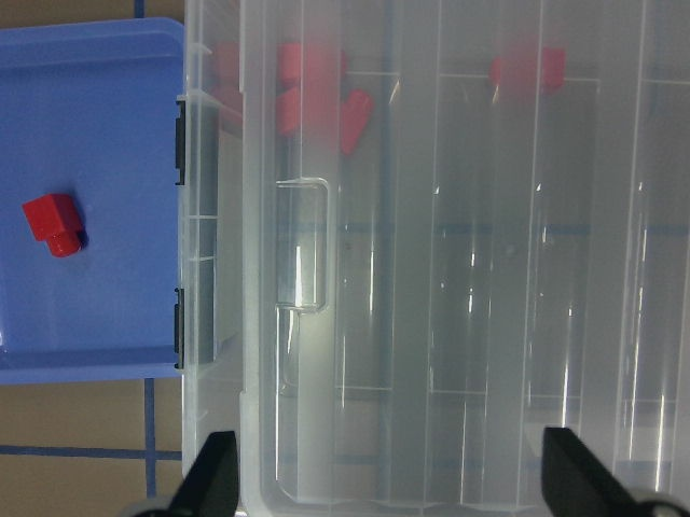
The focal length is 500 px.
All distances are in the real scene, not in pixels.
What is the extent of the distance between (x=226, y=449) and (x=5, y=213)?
1.582ft

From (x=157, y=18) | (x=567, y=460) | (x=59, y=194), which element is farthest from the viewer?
(x=59, y=194)

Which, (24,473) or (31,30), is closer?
(31,30)

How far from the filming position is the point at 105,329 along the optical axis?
50.0 centimetres

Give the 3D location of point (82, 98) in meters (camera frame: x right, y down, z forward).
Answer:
(-0.257, -0.153, 0.479)

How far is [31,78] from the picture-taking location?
0.478m

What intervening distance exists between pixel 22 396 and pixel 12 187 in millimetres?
213

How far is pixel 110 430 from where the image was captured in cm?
51.1

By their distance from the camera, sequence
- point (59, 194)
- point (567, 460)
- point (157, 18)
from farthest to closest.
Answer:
point (59, 194)
point (157, 18)
point (567, 460)

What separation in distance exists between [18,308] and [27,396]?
9.2 cm

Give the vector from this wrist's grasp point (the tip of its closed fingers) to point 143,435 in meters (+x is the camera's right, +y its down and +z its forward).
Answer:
(-0.222, 0.124, 0.349)

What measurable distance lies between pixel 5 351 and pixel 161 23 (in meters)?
0.360

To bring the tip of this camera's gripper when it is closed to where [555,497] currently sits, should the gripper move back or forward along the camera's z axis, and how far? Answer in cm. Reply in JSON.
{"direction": "back", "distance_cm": 2.4}

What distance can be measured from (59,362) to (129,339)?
0.225 ft

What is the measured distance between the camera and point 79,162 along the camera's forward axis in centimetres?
48.5

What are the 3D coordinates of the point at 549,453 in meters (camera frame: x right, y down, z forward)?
(0.056, 0.055, 0.140)

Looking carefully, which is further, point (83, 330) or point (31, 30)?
point (83, 330)

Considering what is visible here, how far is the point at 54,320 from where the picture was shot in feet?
1.644

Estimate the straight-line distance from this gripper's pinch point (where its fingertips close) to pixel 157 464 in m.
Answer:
0.437

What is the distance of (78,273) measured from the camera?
1.626 ft

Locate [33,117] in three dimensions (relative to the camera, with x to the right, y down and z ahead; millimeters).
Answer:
(-307, -136, 483)

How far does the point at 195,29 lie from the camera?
0.286 metres

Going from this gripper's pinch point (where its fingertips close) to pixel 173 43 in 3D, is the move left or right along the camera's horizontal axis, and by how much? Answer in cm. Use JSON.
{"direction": "left", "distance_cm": 17.3}

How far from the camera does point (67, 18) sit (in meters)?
0.469

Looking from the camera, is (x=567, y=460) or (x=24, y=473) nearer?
(x=567, y=460)

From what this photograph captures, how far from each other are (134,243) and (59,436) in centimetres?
21.9

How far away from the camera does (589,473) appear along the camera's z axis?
11.9 cm
